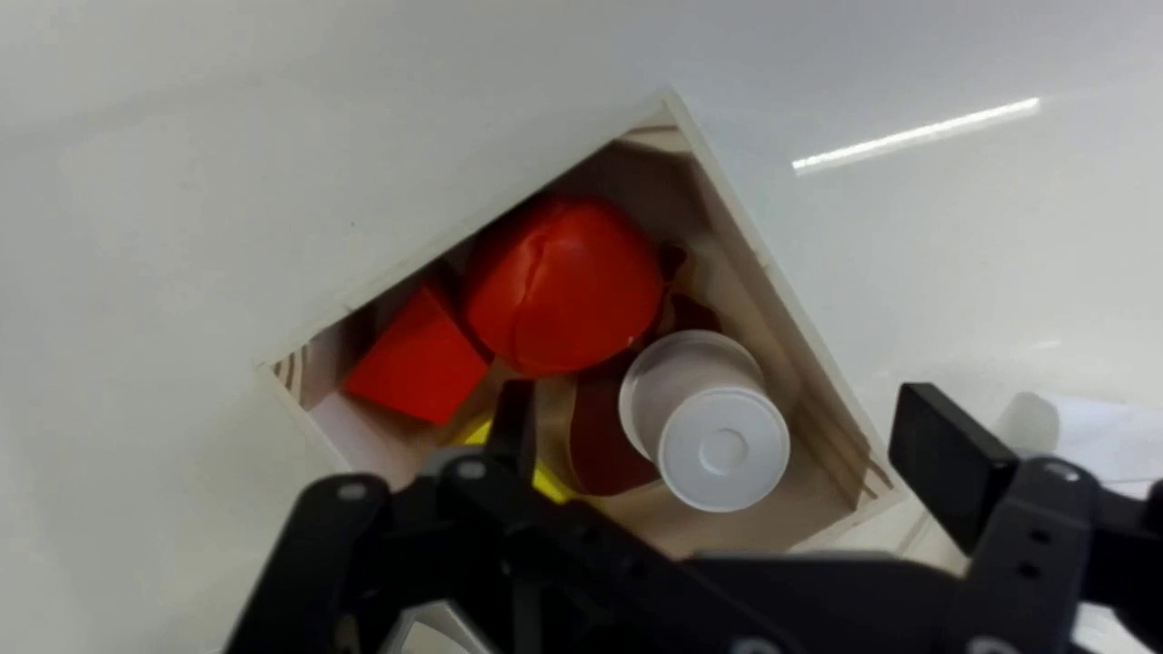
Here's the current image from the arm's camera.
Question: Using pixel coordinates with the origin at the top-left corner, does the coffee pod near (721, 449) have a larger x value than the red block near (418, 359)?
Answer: Yes

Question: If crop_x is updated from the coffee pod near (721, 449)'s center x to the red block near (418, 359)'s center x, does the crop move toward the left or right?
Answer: Left

